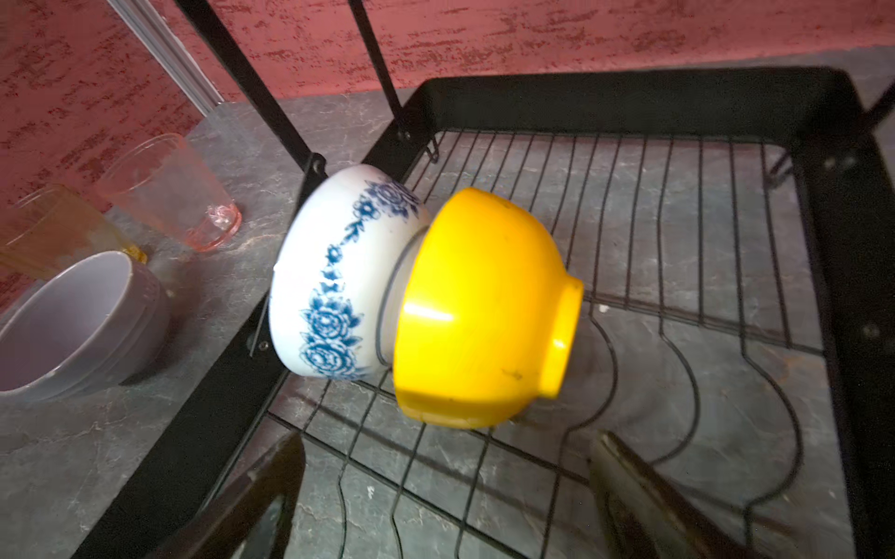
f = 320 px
direction to move the yellow bowl @ <478, 310> to reach the blue-white bowl @ <329, 285>, left or right: left
Gripper direction (vertical, image) to get away from the blue-white bowl @ <329, 285>: down.
